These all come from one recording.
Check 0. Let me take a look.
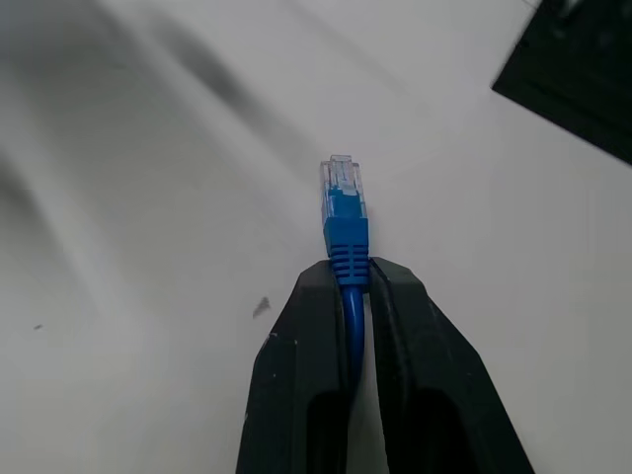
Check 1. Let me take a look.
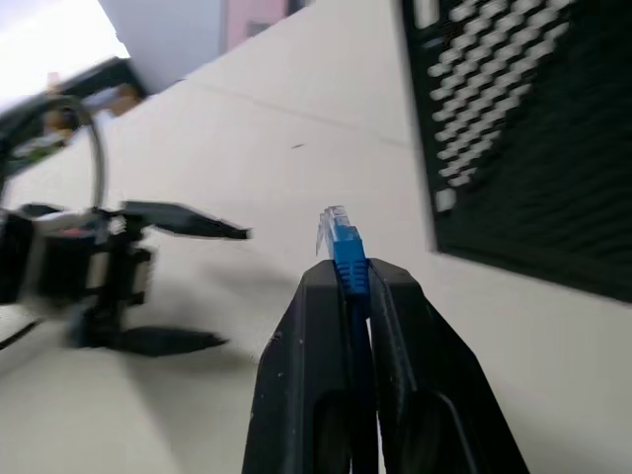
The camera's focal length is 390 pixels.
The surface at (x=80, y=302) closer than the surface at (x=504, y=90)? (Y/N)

N.

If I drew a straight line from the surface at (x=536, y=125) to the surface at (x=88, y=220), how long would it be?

About 23.2 cm.

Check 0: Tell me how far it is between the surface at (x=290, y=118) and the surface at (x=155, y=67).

6.2 cm or so.

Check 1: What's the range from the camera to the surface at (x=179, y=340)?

I'd say 21.4 cm.

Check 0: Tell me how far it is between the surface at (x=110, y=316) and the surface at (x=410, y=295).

It comes to 7.8 cm.

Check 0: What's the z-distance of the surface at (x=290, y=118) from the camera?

Roughly 15.0 cm from the viewpoint.

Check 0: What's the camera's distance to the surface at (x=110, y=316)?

10.2 cm, roughly.

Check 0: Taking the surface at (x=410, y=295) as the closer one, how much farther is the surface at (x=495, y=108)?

That's about 9.7 cm.

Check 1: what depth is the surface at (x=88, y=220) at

Roughly 22.1 cm from the viewpoint.

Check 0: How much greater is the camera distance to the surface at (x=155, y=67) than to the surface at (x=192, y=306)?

Looks like 5.5 cm.

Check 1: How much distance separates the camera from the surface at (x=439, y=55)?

16.1 cm.

